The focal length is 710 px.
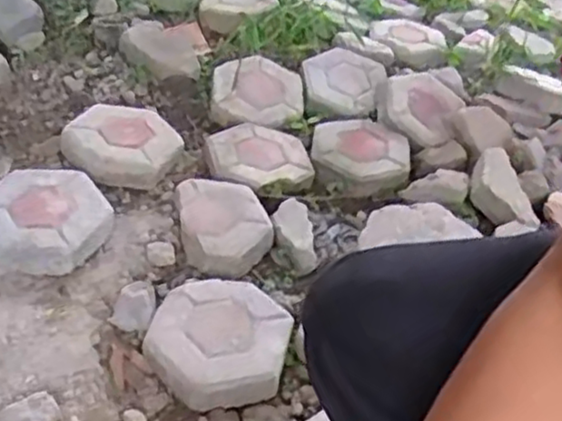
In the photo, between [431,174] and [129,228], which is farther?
[431,174]

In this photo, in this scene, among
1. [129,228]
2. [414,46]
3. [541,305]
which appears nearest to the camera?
[541,305]

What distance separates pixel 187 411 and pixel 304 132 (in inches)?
28.61

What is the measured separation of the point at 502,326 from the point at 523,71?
1.477m

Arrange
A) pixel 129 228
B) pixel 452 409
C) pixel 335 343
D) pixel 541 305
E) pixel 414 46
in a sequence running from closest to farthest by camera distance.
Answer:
pixel 541 305, pixel 452 409, pixel 335 343, pixel 129 228, pixel 414 46

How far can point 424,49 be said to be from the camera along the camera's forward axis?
1862 mm

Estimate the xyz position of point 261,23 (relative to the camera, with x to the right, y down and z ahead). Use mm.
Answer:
(-50, -467, 1746)

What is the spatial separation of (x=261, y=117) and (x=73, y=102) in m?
0.395

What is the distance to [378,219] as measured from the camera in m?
1.321

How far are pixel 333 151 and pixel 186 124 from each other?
0.313 meters

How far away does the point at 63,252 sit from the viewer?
1093 millimetres

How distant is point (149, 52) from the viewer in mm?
1635

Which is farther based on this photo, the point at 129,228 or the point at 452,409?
the point at 129,228

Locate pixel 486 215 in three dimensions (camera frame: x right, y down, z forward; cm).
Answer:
(39.0, 0.9, 134.4)

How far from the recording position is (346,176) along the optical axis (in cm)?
139.9

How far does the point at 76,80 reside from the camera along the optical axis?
1525mm

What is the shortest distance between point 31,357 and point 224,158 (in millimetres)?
540

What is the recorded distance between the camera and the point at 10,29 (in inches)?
62.18

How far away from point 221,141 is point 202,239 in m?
0.304

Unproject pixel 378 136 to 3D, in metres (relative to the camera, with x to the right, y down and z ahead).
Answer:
(0.208, -0.159, 1.512)

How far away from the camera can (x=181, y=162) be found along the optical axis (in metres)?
1.386

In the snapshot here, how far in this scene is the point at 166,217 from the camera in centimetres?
124.1

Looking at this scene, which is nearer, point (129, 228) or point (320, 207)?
point (129, 228)
